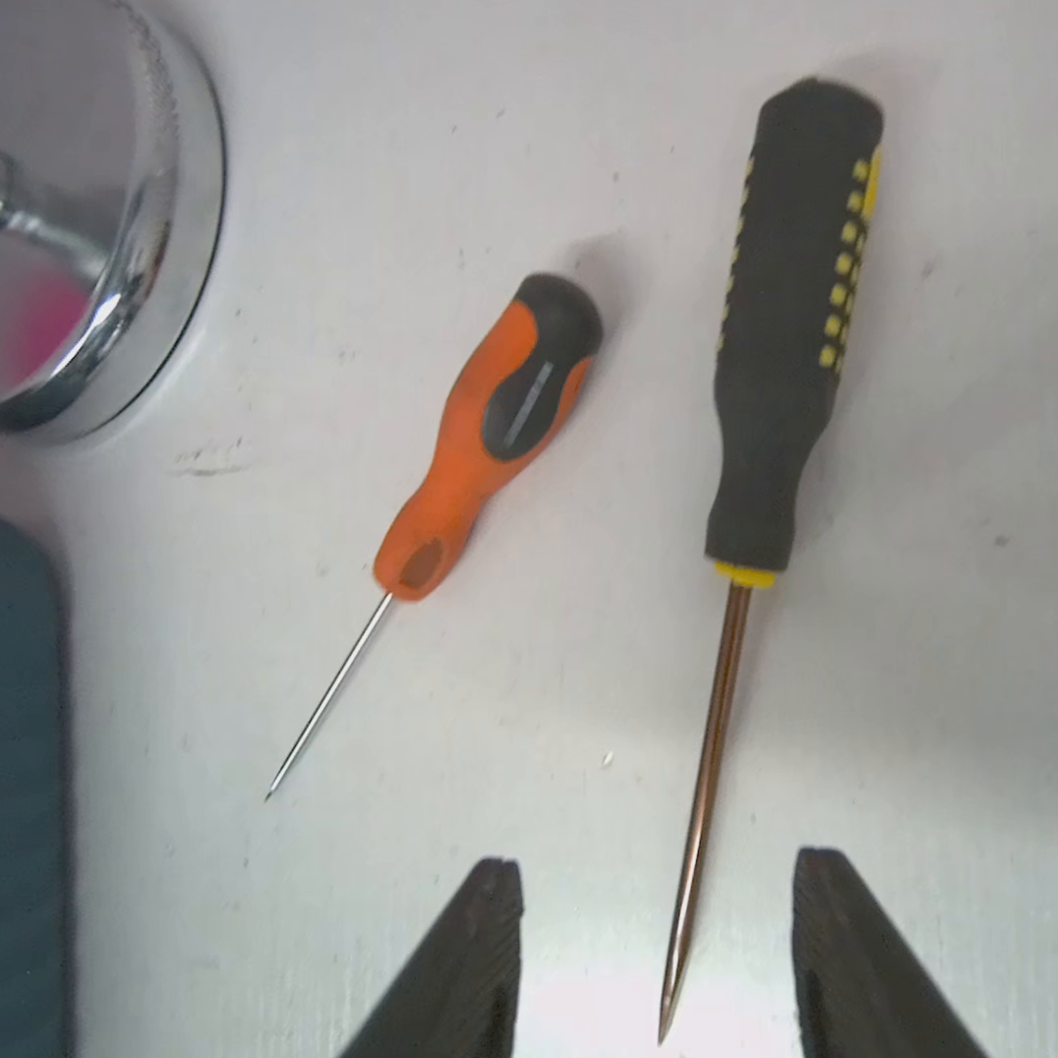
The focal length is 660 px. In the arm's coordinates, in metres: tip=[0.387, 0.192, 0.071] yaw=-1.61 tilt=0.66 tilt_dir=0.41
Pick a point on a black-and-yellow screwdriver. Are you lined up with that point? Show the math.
Black-and-yellow screwdriver: at (786, 344)
Going straight down, the gripper lands at: (695, 773)
Gap right in the picture: about 0.024 m
Gap up in the picture: about 0.082 m
Picture right, in the arm's axes = (cos(yaw), sin(yaw)) = (cos(-1.61), sin(-1.61)) = (-0.039, -0.999)
Picture up, in the arm's axes = (-sin(yaw), cos(yaw)) = (0.999, -0.039)
Move = gap right * picture right + gap up * picture up = 0.024 * (-0.039, -0.999) + 0.082 * (0.999, -0.039) = (0.081, -0.027) m
Target = tip + move = (0.387, 0.192) + (0.081, -0.027) = (0.468, 0.165) m
Length of the move = sqrt(0.081^2 + (-0.027)^2) = 0.085 m
Lined up (within 0.02 m)? 0.085 >= 0.02, so no
